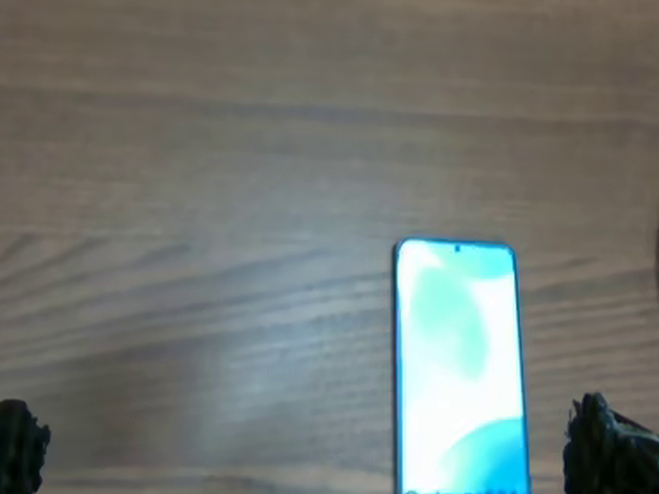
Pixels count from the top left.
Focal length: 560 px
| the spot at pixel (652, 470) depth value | 7.8 cm |
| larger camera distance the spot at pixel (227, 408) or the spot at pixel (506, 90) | The spot at pixel (506, 90) |
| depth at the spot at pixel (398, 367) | 31.8 cm |
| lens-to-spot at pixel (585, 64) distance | 40.5 cm |
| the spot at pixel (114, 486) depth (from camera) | 28.0 cm |
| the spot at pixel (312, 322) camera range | 32.0 cm |
